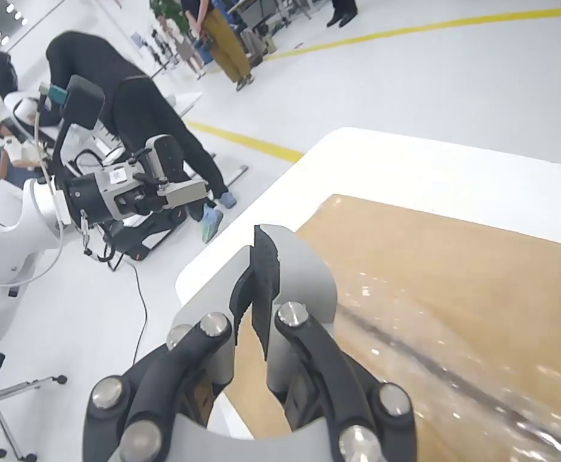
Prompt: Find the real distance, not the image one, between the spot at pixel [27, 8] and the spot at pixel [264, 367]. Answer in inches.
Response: around 282 in

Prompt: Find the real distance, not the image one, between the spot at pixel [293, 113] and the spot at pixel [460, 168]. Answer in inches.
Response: around 87 in

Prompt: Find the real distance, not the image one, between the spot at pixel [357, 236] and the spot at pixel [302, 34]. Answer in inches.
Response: around 171 in

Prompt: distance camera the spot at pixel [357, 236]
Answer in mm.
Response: around 289 mm

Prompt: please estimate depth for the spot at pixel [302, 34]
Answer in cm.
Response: around 381 cm

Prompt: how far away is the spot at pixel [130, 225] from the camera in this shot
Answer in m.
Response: around 2.01 m

